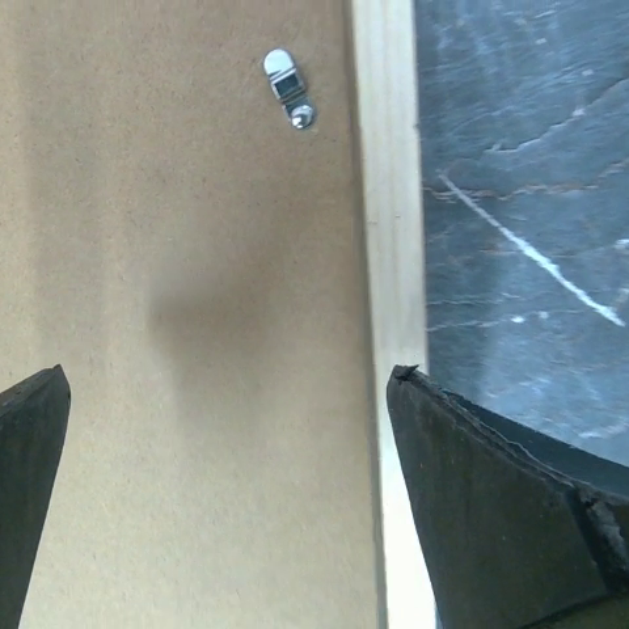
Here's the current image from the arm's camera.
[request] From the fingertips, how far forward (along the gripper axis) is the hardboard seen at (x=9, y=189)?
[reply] Roughly 77 millimeters
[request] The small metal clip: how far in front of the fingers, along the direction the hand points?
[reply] Roughly 79 millimeters
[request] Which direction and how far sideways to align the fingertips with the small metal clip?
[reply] Right 18 millimeters
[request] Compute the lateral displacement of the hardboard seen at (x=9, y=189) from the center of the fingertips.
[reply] Left 76 millimeters
